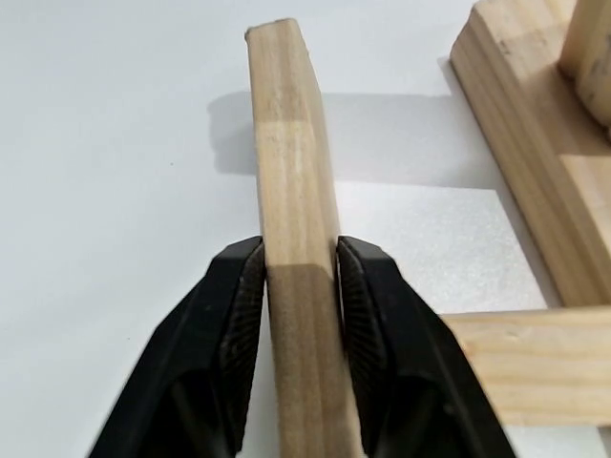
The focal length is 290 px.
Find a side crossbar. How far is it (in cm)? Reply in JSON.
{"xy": [511, 363], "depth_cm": 8.0}
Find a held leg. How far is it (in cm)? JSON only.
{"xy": [287, 143], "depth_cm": 9.7}
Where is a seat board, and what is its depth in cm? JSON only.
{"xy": [530, 143], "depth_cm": 9.8}
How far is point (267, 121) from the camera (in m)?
0.101
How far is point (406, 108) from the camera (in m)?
0.125
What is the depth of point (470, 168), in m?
0.115
